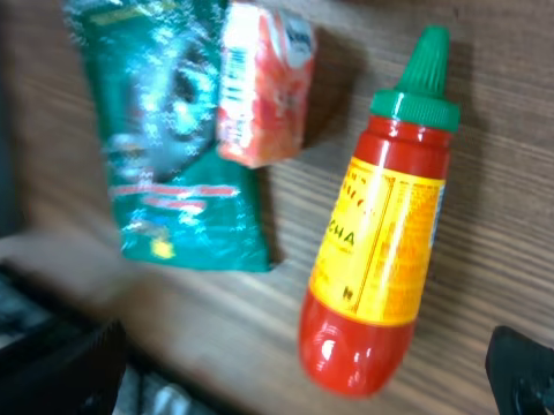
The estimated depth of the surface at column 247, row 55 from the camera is 16.5 centimeters.
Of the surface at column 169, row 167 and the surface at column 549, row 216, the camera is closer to the surface at column 549, row 216.
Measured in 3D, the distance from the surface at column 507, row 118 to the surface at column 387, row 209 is 7.5 centimeters.
